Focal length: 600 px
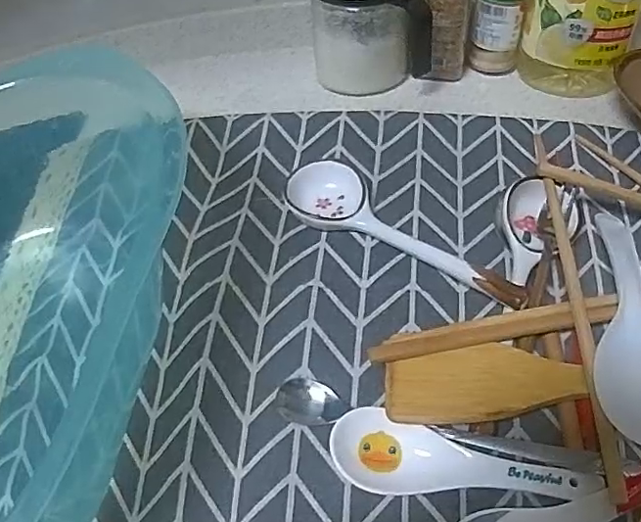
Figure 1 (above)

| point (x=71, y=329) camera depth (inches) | 13.4 |
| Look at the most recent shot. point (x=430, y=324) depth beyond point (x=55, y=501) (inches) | 3.9 |
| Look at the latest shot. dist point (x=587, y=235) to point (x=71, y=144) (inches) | 13.7 |
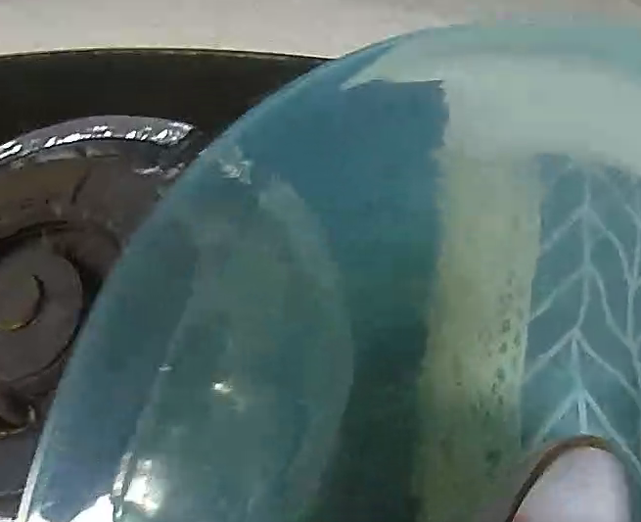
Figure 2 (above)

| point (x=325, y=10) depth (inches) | 13.2 |
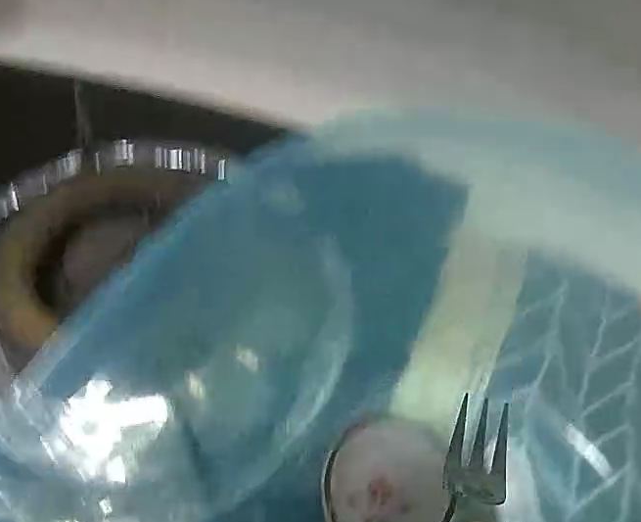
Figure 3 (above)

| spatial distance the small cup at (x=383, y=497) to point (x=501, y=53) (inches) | 12.6 |
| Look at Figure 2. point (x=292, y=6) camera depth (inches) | 13.2 |
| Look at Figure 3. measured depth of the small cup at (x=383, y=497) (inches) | 8.3 |
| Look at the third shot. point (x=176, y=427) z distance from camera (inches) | 9.2 |
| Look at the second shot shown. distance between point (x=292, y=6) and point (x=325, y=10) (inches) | 0.8 |
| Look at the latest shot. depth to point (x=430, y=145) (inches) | 16.1 |
